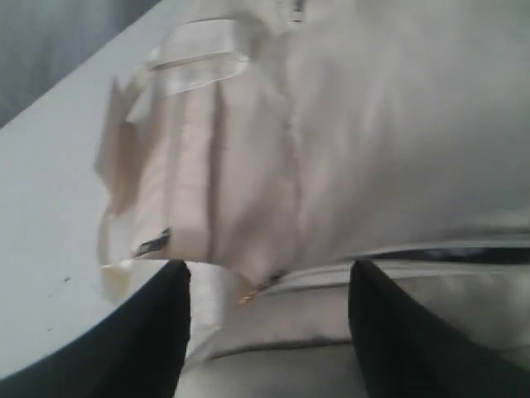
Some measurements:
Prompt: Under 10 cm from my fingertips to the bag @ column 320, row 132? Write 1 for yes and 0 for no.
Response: 0

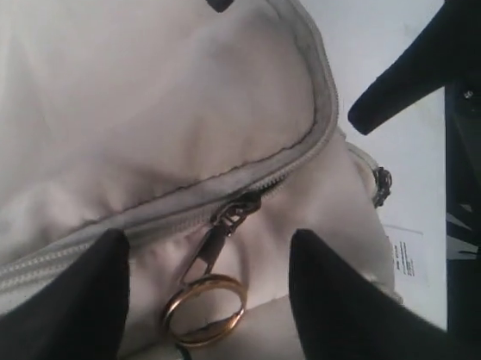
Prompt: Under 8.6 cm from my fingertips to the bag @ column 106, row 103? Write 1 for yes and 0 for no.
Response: 0

